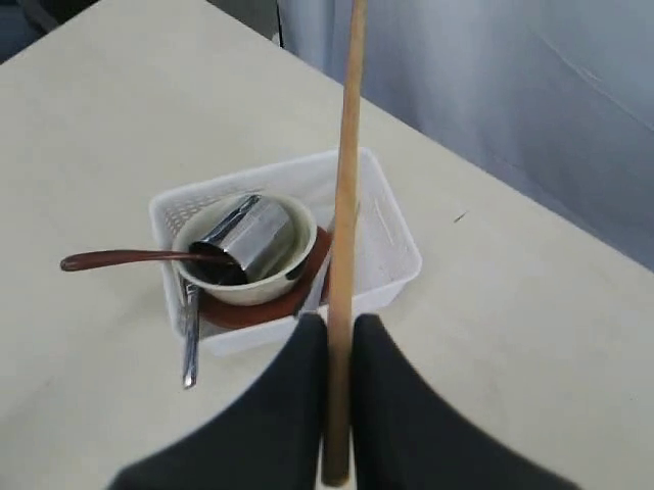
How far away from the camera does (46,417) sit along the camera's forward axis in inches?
17.91

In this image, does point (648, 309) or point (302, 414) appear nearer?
point (302, 414)

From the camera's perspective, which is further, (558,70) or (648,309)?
(558,70)

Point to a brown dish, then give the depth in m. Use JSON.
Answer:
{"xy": [268, 310], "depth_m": 0.441}

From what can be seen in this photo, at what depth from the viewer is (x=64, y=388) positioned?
46.7 centimetres

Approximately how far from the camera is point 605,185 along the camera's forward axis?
84.7cm

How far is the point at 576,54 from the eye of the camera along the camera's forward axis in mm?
711

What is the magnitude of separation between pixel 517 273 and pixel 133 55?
540mm

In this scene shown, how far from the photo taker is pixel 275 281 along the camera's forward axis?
0.410 m

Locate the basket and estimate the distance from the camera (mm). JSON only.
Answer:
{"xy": [393, 256], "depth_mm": 507}

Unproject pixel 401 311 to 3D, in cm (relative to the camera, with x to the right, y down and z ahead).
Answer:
(7.5, 8.7, 50.3)

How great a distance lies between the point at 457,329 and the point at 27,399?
40.6 cm

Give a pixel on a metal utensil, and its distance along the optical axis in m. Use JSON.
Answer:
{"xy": [189, 337], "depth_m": 0.399}

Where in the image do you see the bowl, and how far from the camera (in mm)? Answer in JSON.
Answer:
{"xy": [239, 285], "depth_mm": 435}

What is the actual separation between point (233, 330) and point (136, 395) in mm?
113

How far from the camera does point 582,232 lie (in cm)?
54.7

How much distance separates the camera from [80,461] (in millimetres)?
439

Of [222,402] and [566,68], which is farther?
[566,68]

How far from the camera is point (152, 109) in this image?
2.027 ft

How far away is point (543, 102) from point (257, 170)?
1.775ft

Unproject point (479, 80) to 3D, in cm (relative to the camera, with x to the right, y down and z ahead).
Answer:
(25.5, -24.0, 83.9)
